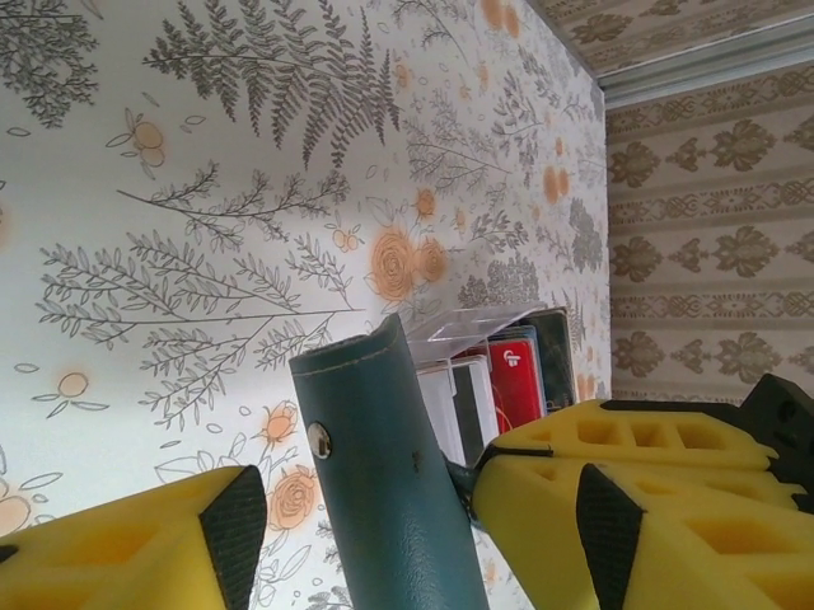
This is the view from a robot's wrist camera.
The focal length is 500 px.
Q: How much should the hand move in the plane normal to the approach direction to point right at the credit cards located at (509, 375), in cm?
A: 5.7 centimetres right and 9.7 centimetres down
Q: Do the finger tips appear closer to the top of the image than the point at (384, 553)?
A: yes
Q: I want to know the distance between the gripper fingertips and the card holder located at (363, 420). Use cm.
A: 2.0 centimetres
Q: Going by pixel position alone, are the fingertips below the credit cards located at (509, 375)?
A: yes
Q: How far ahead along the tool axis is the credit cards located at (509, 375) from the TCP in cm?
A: 18.2 centimetres
